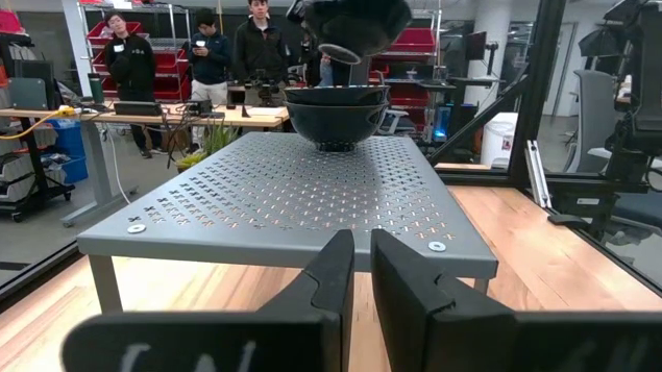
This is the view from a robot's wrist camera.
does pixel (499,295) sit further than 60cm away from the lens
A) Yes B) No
B)
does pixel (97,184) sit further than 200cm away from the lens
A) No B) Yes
B)
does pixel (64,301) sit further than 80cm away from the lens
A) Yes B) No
B)
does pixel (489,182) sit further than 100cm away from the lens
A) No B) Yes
A)
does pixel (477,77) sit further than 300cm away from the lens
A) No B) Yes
B)
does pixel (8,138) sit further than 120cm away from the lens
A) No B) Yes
B)
